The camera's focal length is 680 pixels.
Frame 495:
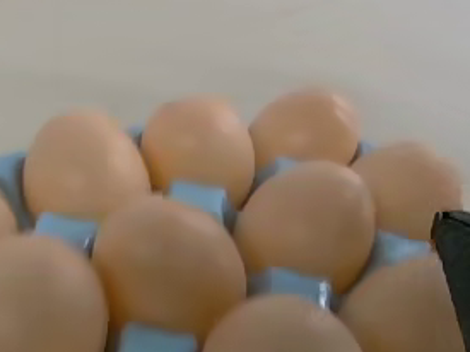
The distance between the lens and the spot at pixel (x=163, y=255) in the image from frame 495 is one hundred sixty-four millimetres.
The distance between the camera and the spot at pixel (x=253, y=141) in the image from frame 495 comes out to two hundred thirty-eight millimetres.
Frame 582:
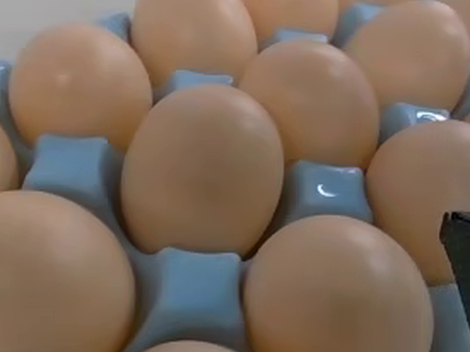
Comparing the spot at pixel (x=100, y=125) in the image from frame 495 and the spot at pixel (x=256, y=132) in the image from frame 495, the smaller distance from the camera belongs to the spot at pixel (x=100, y=125) in the image from frame 495.
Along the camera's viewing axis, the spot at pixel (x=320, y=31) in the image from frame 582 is two hundred twenty-five millimetres out.
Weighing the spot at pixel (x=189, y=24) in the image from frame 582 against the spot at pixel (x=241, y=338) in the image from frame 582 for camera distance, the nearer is the spot at pixel (x=241, y=338) in the image from frame 582.
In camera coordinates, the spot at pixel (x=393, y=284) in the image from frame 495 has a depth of one hundred seventy-four millimetres.
